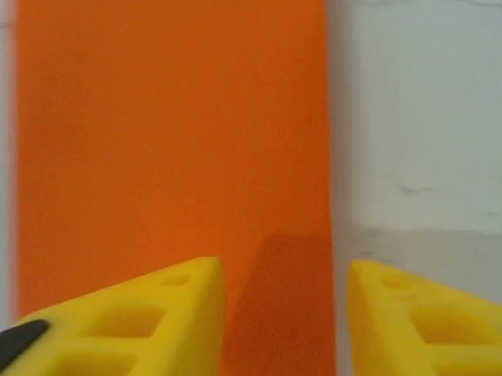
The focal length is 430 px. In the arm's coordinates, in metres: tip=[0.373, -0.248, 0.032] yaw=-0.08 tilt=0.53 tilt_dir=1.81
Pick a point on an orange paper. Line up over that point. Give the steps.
Orange paper: at (172, 142)
Where the gripper would land: (299, 258)
Error right in the picture: about -0.037 m
Error up in the picture: about 0.030 m
Picture right, in the arm's axes = (cos(yaw), sin(yaw)) = (cos(-0.08), sin(-0.08)) = (0.997, -0.080)
Picture up, in the arm's axes = (-sin(yaw), cos(yaw)) = (0.080, 0.997)
Move = error right * picture right + error up * picture up = -0.037 * (0.997, -0.080) + 0.030 * (0.080, 0.997) = (-0.034, 0.033) m
Goal = tip + move = (0.373, -0.248) + (-0.034, 0.033) = (0.339, -0.215) m
Length of the move = sqrt((-0.034)^2 + 0.033^2) = 0.047 m
Already lined up (within 0.02 m)? 0.047 >= 0.02, so no
